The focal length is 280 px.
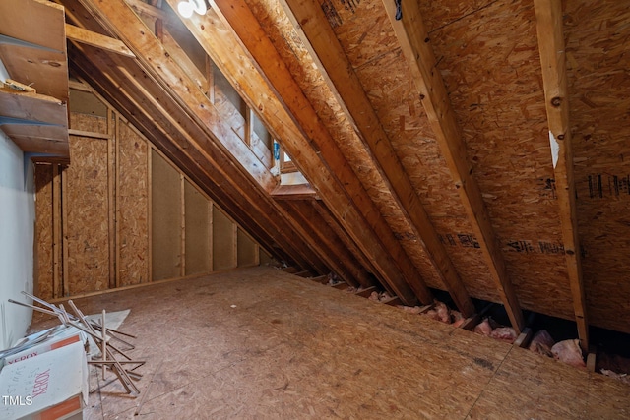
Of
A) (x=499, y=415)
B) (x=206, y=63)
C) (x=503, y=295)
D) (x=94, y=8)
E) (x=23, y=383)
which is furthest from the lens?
(x=206, y=63)

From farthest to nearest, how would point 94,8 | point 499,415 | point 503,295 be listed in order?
1. point 503,295
2. point 94,8
3. point 499,415

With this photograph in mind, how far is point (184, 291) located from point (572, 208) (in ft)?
13.0

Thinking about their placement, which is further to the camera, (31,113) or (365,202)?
(365,202)

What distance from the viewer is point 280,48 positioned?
5.48 feet

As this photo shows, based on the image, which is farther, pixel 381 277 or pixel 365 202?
pixel 381 277

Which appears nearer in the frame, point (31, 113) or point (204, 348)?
point (31, 113)

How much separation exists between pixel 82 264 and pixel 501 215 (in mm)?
4670

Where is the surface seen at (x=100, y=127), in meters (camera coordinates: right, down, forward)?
(-2.83, -1.09, 3.67)

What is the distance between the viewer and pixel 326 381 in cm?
179

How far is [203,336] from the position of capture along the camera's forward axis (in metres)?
2.43

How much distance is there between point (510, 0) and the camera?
1058 mm

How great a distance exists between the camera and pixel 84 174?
11.8 feet

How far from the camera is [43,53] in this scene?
132 centimetres

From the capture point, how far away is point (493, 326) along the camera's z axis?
8.86 ft

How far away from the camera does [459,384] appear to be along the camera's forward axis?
5.74 feet

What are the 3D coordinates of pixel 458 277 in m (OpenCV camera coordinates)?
(1.34, 0.64, 2.60)

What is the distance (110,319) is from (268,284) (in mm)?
1828

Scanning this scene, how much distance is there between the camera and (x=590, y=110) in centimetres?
121

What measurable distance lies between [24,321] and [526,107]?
4.03m

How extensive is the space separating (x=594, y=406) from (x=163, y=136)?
453 centimetres

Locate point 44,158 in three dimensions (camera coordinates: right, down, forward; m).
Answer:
(-2.75, -0.52, 2.83)

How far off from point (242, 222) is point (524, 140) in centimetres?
408
